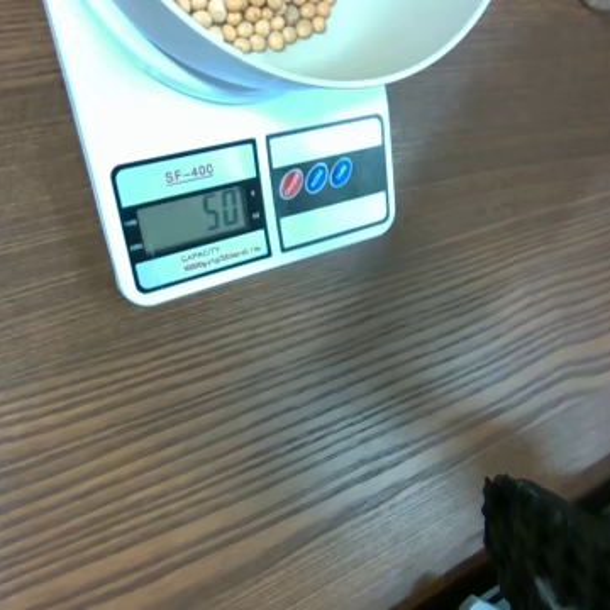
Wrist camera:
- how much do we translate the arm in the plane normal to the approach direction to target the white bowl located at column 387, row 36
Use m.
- 0.056 meters to the right / 0.073 meters up.
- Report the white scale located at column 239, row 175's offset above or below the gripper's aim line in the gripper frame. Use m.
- 0.016 meters up.
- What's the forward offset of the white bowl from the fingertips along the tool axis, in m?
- 0.166 meters.
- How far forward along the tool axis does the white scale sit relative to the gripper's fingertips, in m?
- 0.178 meters.
